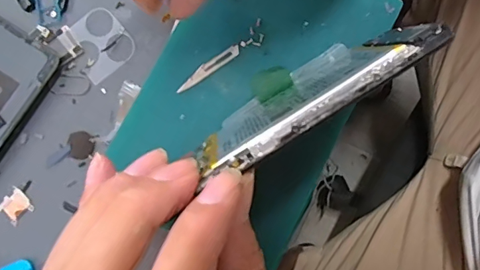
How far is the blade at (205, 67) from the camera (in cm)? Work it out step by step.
Endpoints: (177, 90), (239, 48)
True size ≈ 4.1 cm
Size in pixels = √((239 − 177)² + (90 − 48)²) = 75 px
Focal length ≈ 440 px
Distance = focal length × true size ÷ size in pixels = 440 × 4.1 ÷ 75 = 24.1 cm
